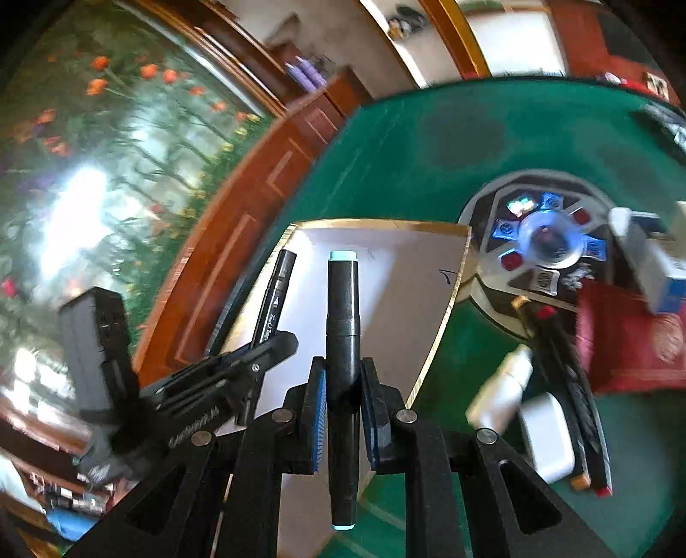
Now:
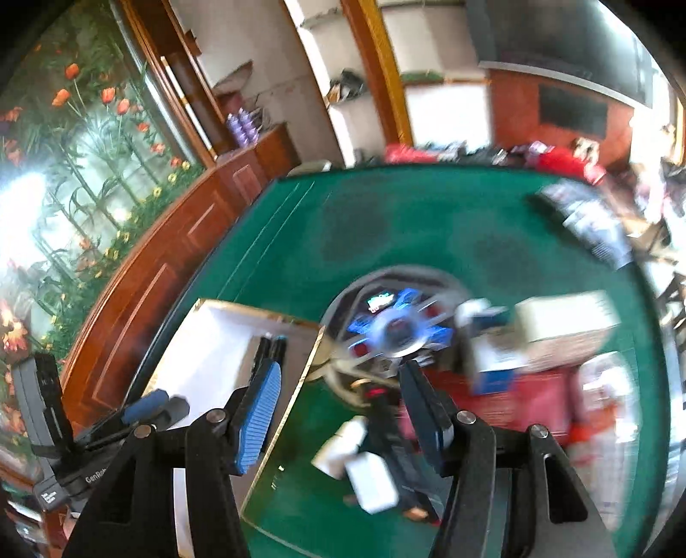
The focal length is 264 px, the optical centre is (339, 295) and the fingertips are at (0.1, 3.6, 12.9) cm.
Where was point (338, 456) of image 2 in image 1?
[504, 401]
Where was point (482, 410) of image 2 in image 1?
[657, 336]
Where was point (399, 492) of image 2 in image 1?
[574, 451]
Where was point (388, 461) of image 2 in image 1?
[565, 406]
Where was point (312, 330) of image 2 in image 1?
[458, 234]
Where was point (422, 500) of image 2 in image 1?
[593, 461]
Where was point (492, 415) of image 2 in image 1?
[666, 343]
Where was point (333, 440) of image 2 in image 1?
[495, 379]
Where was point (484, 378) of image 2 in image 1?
[663, 290]
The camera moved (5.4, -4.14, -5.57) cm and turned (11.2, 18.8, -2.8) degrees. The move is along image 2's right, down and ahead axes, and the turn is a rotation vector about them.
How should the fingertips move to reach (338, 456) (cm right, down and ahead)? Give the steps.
In image 1: (504, 401)
Lens distortion: too large to triangulate
Depth ≈ 20.1 cm
Right of the camera ≈ -0.1 cm
Down from the camera ≈ 14.2 cm
Offset = (right, down, depth) − fingertips = (-0.1, 14.2, 20.1) − (0.1, 3.6, 12.9) = (-0.2, 10.6, 7.2) cm
Between the fingers? no
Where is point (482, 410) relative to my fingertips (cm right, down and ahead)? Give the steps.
In image 1: (657, 336)
Lens distortion: too large to triangulate
Depth ≈ 18.2 cm
Right of the camera ≈ 12.0 cm
Down from the camera ≈ 9.7 cm
Offset = (right, down, depth) − fingertips = (12.0, 9.7, 18.2) − (0.1, 3.6, 12.9) = (11.9, 6.1, 5.3) cm
Between the fingers? no
